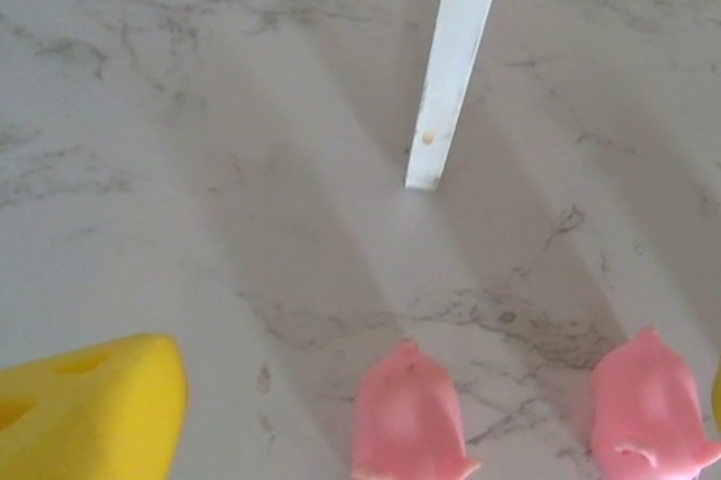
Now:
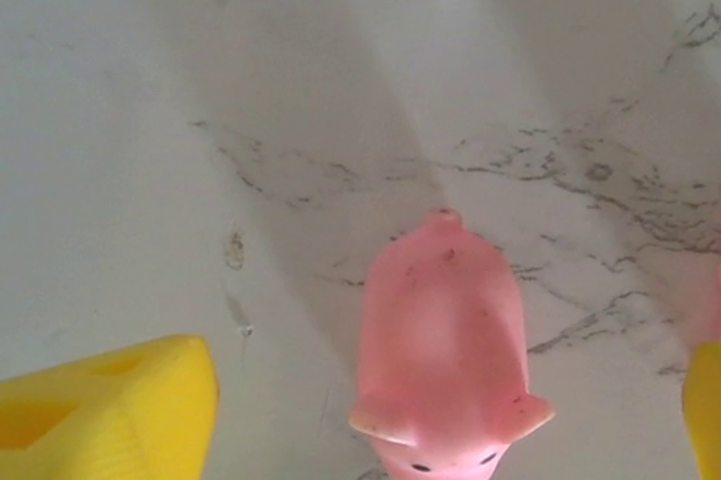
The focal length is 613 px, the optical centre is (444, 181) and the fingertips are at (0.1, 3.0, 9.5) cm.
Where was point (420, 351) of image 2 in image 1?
[395, 429]
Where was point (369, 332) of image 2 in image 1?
[360, 422]
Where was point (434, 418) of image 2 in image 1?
[405, 472]
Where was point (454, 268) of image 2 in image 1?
[415, 375]
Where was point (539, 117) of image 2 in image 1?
[466, 282]
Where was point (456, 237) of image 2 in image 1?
[415, 356]
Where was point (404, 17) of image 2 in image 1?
[375, 221]
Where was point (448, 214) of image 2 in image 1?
[409, 342]
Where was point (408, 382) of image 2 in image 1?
[387, 449]
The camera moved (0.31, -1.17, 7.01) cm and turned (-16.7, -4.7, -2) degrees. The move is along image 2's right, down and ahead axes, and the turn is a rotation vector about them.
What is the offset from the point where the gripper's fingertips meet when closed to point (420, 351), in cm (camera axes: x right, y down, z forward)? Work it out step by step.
Same point in image 1: (395, 429)
Lens distortion: small
With the camera's turn undone = (395, 429) rotated by (16.7, 4.7, 2) degrees = (442, 237)
Disparity in y = 237 − 351 = -114 px
Pixels from centre = 237 − 181 = 56 px
Depth = (focal length × move down − pixels from centre × move ahead) / disparity = (613 × (-1.17) − 56 × 7.01) / (-114) = (-717.21 − 392.56) / (-114) = -1109.77 / (-114) = 9.7 cm
Right of the camera = (x − centre x) × depth / focal length = (420 − 444) × 9.7 / 613 = -0.4 cm
Down from the camera = (y − centre y) × depth / focal length = (351 − 181) × 9.7 / 613 = 2.7 cm
Offset = (right, down, depth) − fingertips = (-0.4, 2.7, 9.7) − (0.1, 3.0, 9.5) = (-0.5, -0.3, 0.2) cm
Between the fingers? yes
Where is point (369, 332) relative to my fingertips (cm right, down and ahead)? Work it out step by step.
Same point in image 1: (360, 422)
Lens distortion: small
With the camera's turn undone = (360, 422) rotated by (16.7, 4.7, 2) degrees = (410, 229)
Disparity in y = 229 − 332 = -103 px
Pixels from centre = 229 − 181 = 48 px
Depth = (focal length × move down − pixels from centre × move ahead) / disparity = (613 × (-1.17) − 48 × 7.01) / (-103) = (-717.21 − 336.48) / (-103) = -1053.69 / (-103) = 10.2 cm
Right of the camera = (x − centre x) × depth / focal length = (369 − 444) × 10.2 / 613 = -1.2 cm
Down from the camera = (y − centre y) × depth / focal length = (332 − 181) × 10.2 / 613 = 2.5 cm
Offset = (right, down, depth) − fingertips = (-1.2, 2.5, 10.2) − (0.1, 3.0, 9.5) = (-1.3, -0.5, 0.7) cm
Between the fingers? maybe
